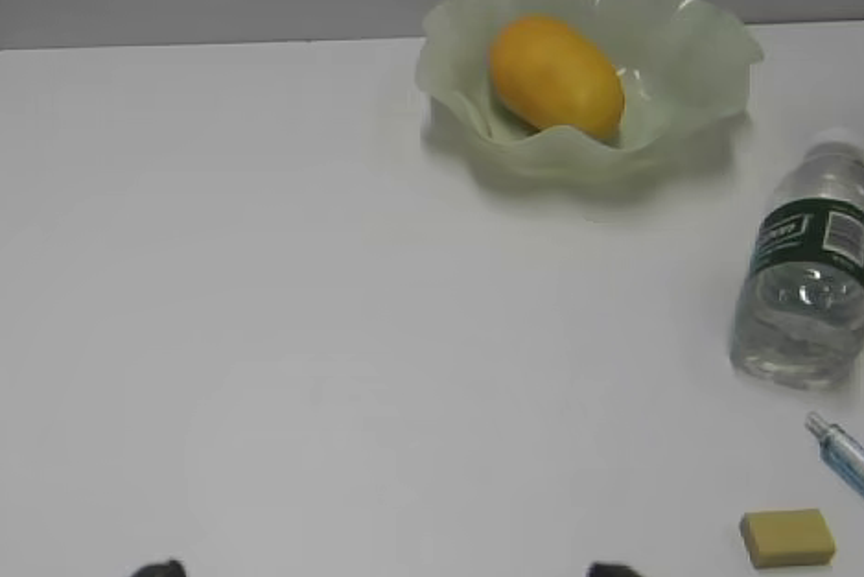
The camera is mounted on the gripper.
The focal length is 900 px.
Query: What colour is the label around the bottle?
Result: Dark green with white
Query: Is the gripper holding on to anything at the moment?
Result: No, nothing
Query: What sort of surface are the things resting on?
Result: They are resting on a smooth, plain white tabletop.
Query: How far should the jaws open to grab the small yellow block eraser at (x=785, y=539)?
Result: 2.3 centimetres
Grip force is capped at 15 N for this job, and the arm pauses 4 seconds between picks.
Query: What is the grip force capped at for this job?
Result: 15 N
